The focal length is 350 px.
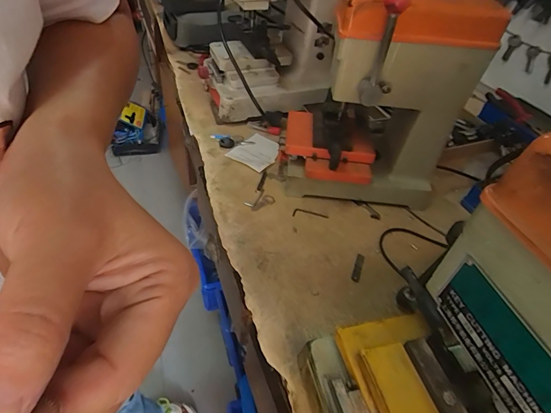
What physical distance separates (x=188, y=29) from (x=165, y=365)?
98.7cm

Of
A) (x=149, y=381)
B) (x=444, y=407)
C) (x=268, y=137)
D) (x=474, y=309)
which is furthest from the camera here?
(x=149, y=381)

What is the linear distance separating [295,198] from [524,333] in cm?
40.2

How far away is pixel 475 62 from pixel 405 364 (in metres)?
0.361

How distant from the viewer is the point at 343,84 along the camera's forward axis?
1.585ft

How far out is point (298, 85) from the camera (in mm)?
744

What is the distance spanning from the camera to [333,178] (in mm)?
549

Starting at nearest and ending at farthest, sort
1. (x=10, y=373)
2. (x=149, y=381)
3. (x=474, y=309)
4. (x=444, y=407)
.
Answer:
(x=10, y=373), (x=474, y=309), (x=444, y=407), (x=149, y=381)

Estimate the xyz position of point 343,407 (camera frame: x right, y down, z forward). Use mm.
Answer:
(58, 174, 317)

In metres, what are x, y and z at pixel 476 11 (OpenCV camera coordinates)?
(0.226, -0.221, 0.405)

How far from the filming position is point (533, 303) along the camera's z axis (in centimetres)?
19.3

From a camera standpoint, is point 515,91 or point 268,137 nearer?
point 268,137

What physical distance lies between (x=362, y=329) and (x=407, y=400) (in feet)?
0.236

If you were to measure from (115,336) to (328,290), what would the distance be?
0.393 metres

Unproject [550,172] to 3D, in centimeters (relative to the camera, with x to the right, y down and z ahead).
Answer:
(12.7, -1.6, 17.3)

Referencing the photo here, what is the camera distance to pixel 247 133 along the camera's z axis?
2.292 feet

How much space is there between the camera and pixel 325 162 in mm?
551

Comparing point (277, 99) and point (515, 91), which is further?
point (515, 91)

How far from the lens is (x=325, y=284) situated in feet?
1.566

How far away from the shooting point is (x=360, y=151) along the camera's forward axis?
56.2 centimetres

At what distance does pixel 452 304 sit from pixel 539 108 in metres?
0.761

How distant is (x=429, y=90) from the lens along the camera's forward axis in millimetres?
488

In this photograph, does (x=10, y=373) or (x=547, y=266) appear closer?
(x=10, y=373)
